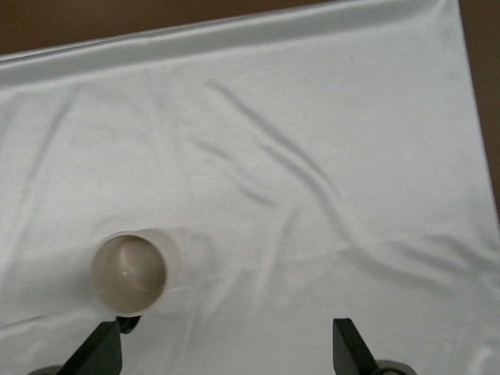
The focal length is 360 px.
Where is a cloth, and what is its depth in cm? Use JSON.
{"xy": [302, 143], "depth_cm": 48.1}
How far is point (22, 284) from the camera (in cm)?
48.9
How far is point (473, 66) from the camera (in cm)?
47.8
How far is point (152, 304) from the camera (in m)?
0.399
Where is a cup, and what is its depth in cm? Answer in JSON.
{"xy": [136, 264], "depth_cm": 46.8}
